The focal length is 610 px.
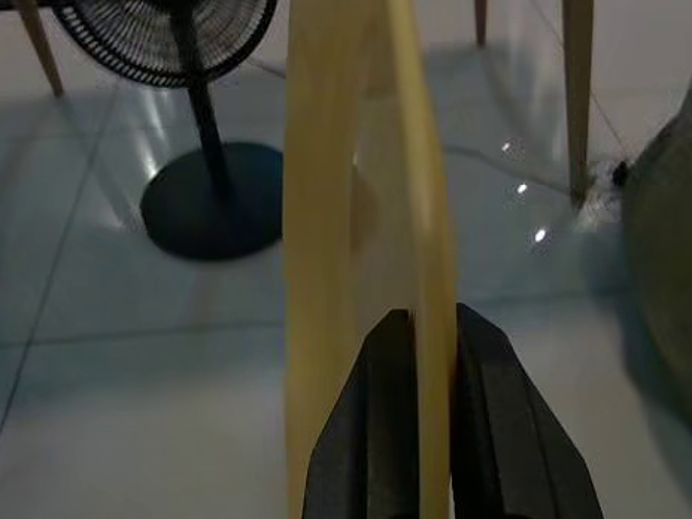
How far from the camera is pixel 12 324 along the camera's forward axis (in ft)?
3.173

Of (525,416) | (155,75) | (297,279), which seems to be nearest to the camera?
(525,416)

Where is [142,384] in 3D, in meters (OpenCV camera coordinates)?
(-0.296, 0.181, 0.885)

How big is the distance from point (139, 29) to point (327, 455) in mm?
860

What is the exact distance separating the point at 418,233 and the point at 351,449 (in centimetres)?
2.7

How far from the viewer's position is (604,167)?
1.078 meters

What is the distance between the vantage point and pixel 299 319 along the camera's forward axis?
0.744 feet

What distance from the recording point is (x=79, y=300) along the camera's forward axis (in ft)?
3.264

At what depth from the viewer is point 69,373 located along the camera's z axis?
2.951ft

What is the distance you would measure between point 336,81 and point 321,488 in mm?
123

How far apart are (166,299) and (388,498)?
38.12 inches

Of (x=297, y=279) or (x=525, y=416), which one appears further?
(x=297, y=279)

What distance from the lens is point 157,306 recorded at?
97.7 centimetres

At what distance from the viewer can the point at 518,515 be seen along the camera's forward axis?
6.4cm

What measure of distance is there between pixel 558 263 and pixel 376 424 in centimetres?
96.3

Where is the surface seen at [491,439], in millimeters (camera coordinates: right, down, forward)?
(17, 21, 70)

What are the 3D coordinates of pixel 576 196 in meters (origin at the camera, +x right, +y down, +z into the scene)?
(0.402, -0.110, 1.043)

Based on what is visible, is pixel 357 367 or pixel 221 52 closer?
pixel 357 367

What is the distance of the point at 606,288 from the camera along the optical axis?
914 millimetres

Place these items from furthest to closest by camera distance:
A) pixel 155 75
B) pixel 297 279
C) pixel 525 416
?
pixel 155 75 → pixel 297 279 → pixel 525 416

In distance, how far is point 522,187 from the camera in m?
1.084

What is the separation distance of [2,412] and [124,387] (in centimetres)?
17.0

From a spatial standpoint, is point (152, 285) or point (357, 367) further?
point (152, 285)
